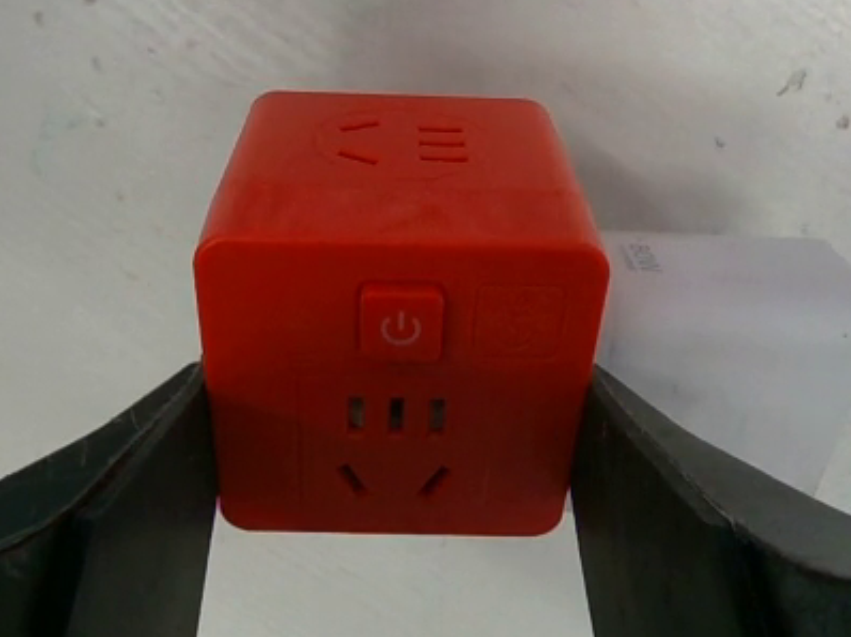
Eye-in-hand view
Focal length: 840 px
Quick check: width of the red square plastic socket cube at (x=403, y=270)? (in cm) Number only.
5.7
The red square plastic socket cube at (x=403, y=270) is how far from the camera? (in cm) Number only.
11.5
